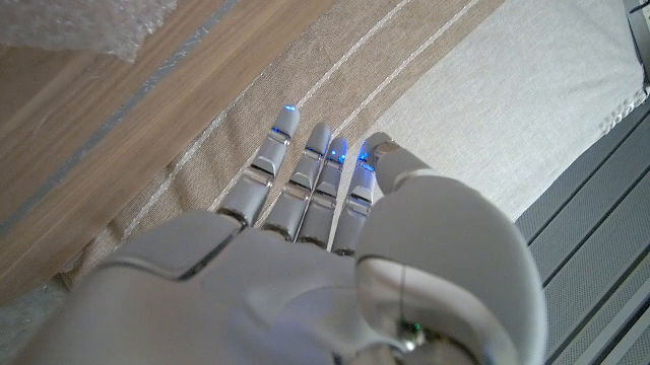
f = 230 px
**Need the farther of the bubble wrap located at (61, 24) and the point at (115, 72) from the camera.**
The point at (115, 72)

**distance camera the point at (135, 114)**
10.9 inches

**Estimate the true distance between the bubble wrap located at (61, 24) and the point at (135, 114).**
5.7 inches

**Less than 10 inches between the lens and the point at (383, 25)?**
No

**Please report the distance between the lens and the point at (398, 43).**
22.5 inches

